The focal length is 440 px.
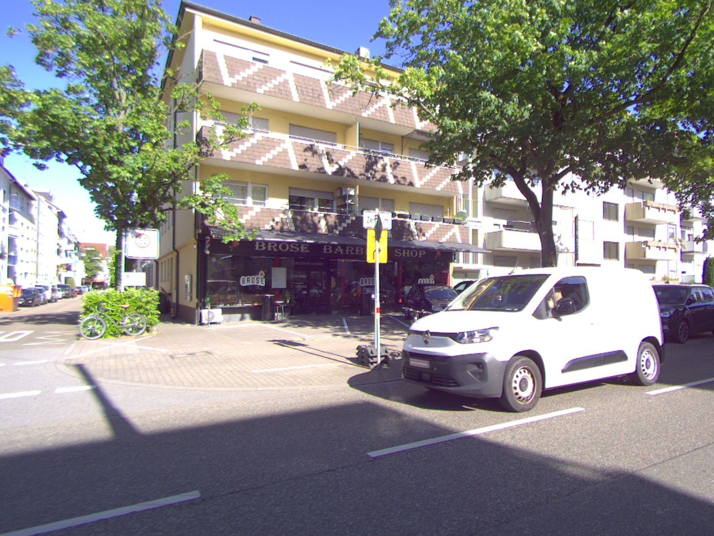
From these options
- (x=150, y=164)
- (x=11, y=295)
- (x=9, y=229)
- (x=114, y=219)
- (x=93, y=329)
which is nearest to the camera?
(x=150, y=164)

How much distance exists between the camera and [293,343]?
37.0ft

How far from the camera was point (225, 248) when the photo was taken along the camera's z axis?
58.8 ft

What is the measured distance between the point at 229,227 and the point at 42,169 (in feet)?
24.6

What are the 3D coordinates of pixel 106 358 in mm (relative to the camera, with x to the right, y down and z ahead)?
(-5188, 1809, 9309)

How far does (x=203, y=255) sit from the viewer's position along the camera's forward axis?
17.7m

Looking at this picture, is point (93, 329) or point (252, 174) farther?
point (252, 174)

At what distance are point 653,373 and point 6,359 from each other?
12427 millimetres

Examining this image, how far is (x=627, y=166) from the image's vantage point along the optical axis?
31.0 ft

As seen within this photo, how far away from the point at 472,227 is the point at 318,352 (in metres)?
17.8

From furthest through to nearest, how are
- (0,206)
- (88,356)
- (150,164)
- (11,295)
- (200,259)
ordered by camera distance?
(0,206), (11,295), (200,259), (150,164), (88,356)

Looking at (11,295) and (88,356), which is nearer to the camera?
(88,356)

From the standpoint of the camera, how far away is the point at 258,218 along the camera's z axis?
57.4ft

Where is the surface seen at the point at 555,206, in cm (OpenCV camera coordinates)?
(1209, -357, 2639)

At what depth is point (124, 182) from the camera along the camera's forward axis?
552 inches

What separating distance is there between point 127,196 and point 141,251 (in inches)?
68.4

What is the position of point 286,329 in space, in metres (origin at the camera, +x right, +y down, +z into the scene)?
(-2.36, 1.96, 14.71)

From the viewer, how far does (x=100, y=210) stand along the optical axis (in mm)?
15507

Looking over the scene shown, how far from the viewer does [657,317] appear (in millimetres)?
6859

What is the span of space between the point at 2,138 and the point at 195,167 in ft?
22.1

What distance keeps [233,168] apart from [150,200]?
14.3 ft

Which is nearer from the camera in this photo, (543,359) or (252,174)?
(543,359)

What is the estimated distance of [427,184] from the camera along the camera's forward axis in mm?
21642
